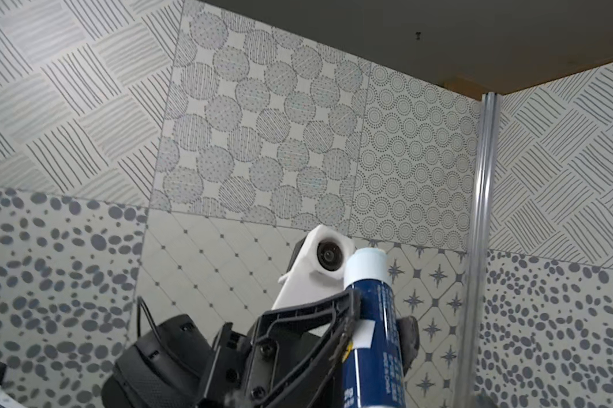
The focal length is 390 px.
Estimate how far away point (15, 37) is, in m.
0.559
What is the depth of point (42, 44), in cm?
57.0
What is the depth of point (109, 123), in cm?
60.3
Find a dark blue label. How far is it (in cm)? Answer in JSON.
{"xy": [370, 369], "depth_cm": 14.6}
